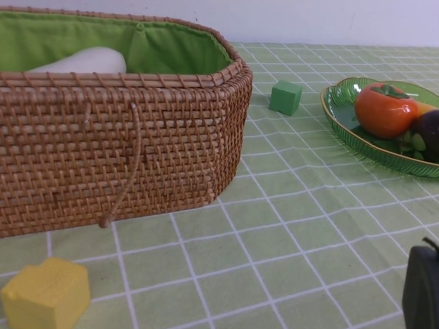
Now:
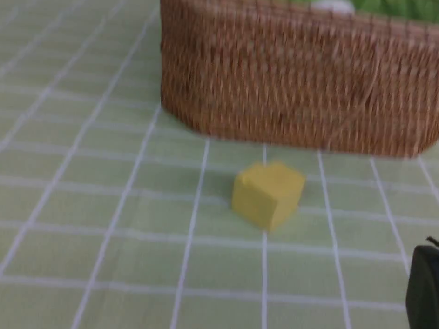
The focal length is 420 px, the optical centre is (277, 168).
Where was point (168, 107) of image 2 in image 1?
out of view
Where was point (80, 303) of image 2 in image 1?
out of view
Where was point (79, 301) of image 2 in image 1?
out of view
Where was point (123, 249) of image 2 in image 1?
out of view
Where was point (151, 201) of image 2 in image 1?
out of view
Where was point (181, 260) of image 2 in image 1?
out of view
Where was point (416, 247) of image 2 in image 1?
on the gripper
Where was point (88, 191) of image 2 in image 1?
out of view
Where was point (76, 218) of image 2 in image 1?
out of view
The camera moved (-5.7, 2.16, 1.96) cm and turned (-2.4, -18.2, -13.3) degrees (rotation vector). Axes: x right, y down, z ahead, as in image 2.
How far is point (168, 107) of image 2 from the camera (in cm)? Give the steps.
Match in image 1: out of view, so can't triangulate
Estimated depth: about 36.0 cm
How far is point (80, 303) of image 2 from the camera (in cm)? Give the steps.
Match in image 1: out of view, so can't triangulate
Estimated depth: about 21.5 cm
